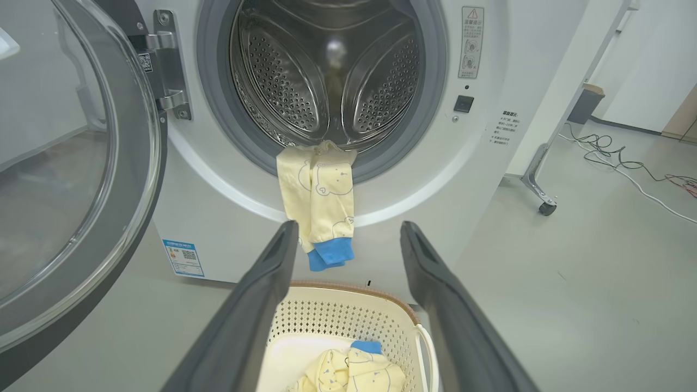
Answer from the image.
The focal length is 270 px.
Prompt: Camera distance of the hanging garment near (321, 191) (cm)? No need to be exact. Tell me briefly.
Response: The hanging garment near (321, 191) has a depth from the camera of 44 cm.

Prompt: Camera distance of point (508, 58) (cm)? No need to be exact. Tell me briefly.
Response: Point (508, 58) has a depth from the camera of 32 cm.

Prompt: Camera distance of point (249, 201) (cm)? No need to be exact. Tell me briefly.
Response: Point (249, 201) has a depth from the camera of 48 cm.

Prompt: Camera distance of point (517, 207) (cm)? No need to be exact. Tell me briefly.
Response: Point (517, 207) has a depth from the camera of 107 cm.

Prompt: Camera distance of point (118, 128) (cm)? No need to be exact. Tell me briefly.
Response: Point (118, 128) has a depth from the camera of 27 cm.

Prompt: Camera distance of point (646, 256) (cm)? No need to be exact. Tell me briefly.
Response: Point (646, 256) has a depth from the camera of 92 cm.

